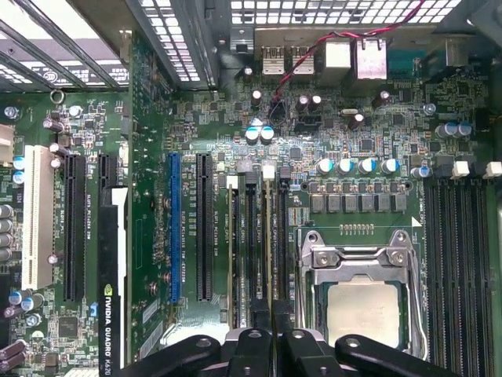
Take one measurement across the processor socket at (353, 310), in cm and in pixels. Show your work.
True span ≈ 4.3 cm
Opposite edges: (327, 310), (398, 311)
Apparent span = √((398 − 327)² + (311 − 310)²) = 71 px
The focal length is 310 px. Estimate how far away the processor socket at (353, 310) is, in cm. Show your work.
Depth = focal length × true span ÷ apparent span = 310 × 4.3 ÷ 71 = 18.8 cm
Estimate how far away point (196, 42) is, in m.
0.146
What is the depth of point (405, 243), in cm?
19.3
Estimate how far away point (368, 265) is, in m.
0.189
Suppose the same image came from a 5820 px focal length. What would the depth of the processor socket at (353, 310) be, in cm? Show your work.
Depth = focal length × true span ÷ apparent span = 5820 × 4.3 ÷ 71 = 352.5 cm
